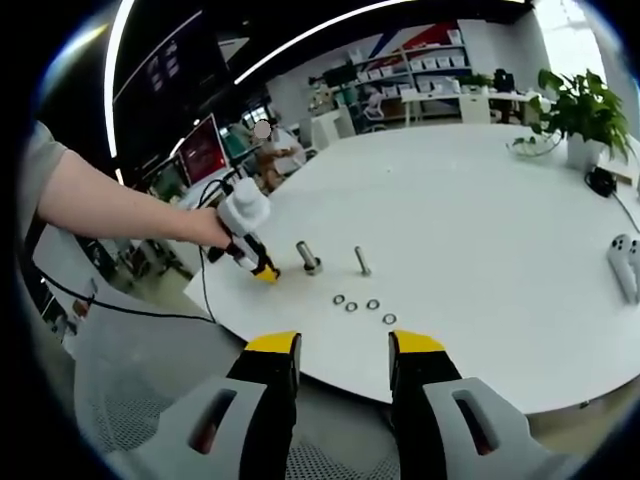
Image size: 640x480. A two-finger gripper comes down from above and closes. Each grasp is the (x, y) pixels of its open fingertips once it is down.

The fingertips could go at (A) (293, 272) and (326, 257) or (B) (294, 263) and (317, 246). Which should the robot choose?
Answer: B

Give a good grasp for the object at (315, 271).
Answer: [[292, 263], [323, 249]]

